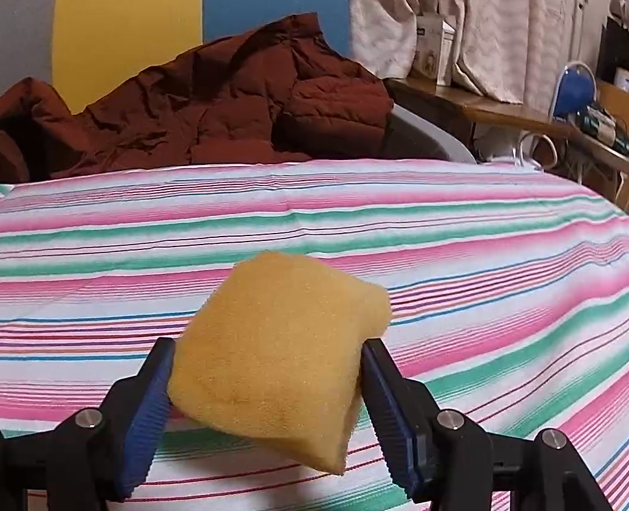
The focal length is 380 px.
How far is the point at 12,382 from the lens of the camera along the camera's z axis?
0.455 feet

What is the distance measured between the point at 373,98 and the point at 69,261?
707 millimetres

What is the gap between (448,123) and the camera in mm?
857

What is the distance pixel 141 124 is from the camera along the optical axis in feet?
2.332

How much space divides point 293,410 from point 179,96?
816 mm

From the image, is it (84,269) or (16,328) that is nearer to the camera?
(16,328)

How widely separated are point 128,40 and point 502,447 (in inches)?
37.40

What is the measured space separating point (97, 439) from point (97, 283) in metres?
0.179

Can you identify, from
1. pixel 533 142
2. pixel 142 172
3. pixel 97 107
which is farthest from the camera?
pixel 533 142

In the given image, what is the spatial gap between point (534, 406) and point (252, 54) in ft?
2.731

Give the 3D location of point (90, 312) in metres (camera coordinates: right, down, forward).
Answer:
(-0.132, 0.036, 0.193)

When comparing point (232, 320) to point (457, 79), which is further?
point (457, 79)

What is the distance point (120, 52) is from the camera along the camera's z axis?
694 mm

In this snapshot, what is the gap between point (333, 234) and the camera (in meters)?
0.299

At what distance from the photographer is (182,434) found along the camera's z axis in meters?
0.144

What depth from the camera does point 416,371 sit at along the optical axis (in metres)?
0.194

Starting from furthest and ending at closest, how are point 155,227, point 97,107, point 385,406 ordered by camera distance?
point 97,107 > point 155,227 > point 385,406

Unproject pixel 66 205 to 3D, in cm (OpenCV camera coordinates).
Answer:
(-22.7, -4.6, 28.8)

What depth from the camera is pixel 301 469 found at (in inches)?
5.50

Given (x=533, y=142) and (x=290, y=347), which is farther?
(x=533, y=142)

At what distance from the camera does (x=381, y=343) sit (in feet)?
0.367

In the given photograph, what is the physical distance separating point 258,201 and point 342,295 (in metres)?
0.226

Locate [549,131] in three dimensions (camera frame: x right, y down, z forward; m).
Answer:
(0.707, -0.355, 0.907)
